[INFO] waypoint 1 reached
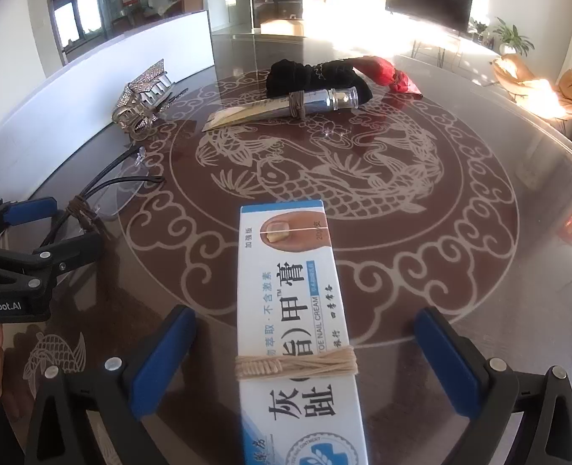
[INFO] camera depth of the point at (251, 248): 10.9 centimeters.
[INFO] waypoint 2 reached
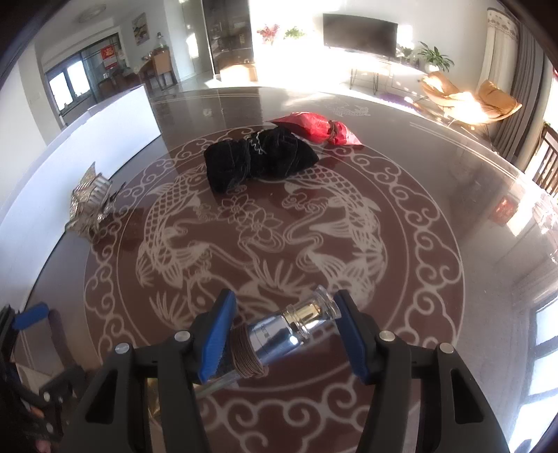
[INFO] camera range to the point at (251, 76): 224.0 centimeters.
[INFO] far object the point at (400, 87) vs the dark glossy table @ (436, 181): The point at (400, 87).
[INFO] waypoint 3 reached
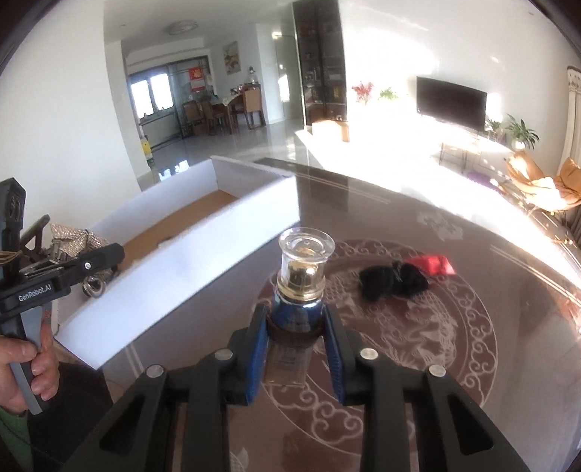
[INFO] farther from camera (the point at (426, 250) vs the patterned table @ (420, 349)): The point at (426, 250).
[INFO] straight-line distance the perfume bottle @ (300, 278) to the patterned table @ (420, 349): 21.8 centimeters.
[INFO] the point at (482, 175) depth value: 179.1 centimeters.
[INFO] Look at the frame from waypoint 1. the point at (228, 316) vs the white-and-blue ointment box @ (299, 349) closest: The white-and-blue ointment box @ (299, 349).
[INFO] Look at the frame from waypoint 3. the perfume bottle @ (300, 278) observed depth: 9.7 centimeters.
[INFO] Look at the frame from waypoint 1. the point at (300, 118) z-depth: 20.7 centimeters.
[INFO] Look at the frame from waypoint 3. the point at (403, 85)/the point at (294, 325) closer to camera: The point at (294, 325).
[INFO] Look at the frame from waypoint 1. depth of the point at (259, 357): 8.1 centimeters.
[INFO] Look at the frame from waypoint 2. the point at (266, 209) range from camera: 17.0 centimeters.
